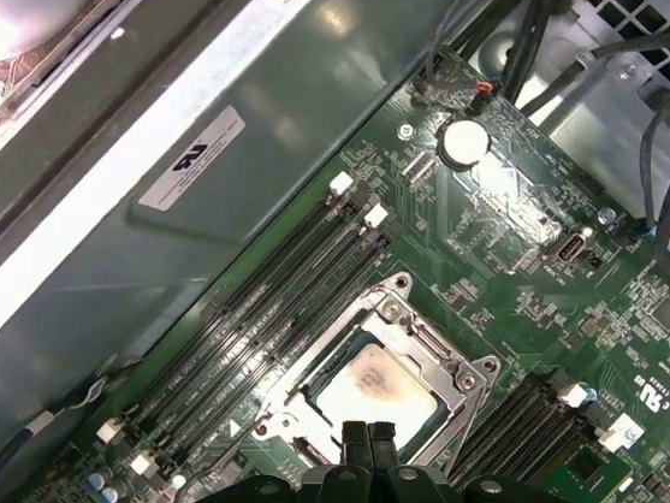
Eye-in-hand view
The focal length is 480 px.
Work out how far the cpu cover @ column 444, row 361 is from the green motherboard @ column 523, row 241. around 6.6 centimeters
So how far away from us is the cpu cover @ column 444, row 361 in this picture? around 21.6 centimeters
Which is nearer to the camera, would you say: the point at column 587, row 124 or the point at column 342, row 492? the point at column 342, row 492
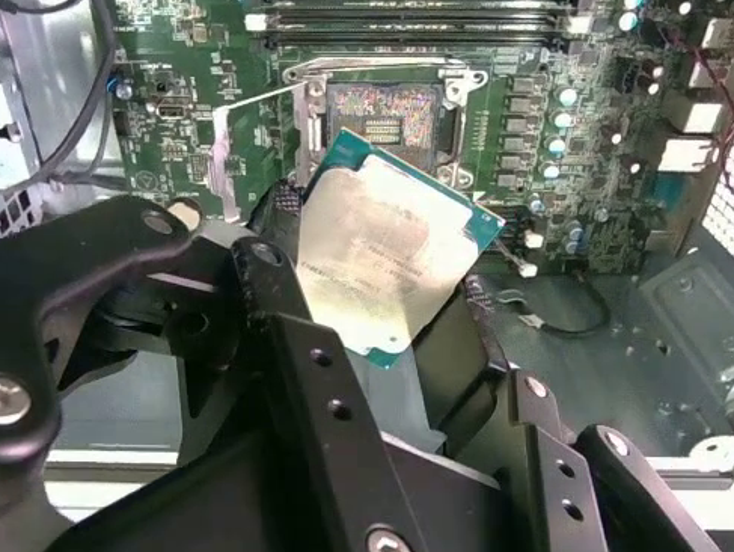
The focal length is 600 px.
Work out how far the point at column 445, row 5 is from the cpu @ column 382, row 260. around 19.2 centimeters
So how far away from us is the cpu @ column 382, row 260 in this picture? around 14.4 centimeters
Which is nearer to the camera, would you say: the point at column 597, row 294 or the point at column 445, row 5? the point at column 445, row 5
